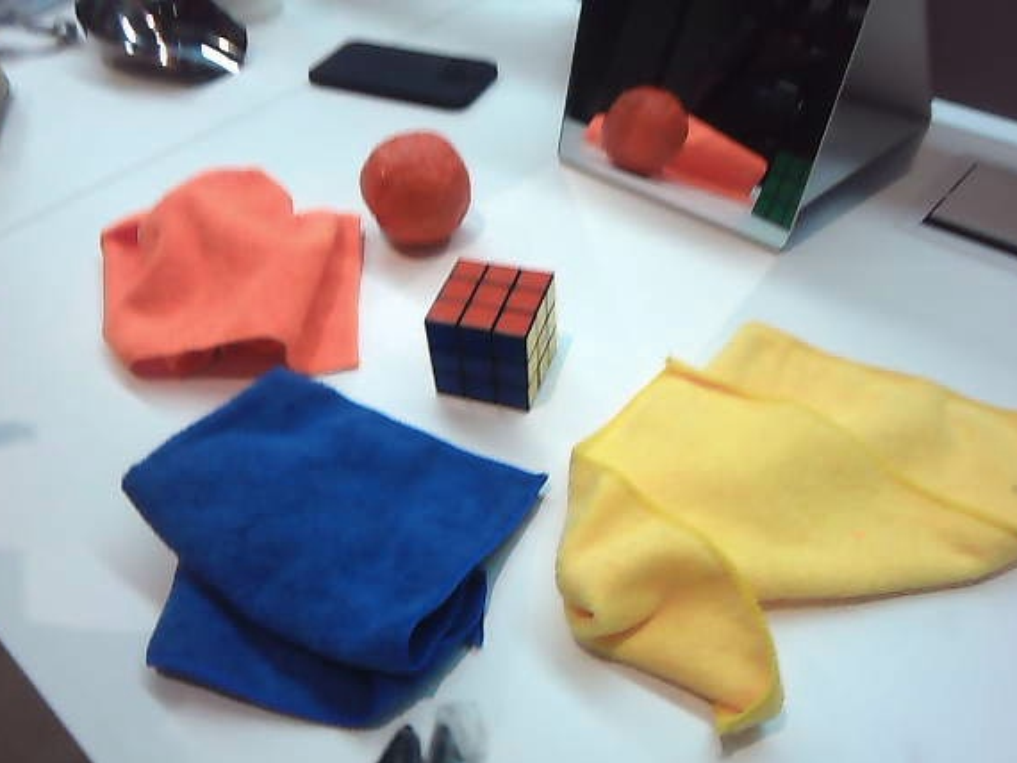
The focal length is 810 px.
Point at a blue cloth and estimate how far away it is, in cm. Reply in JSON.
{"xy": [329, 530], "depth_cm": 37.7}
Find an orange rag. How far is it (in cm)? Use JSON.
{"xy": [227, 284], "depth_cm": 48.8}
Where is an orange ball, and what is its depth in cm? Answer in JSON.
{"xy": [413, 179], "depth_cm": 51.5}
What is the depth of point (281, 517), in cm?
37.6
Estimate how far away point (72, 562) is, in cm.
40.4
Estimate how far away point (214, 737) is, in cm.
34.1
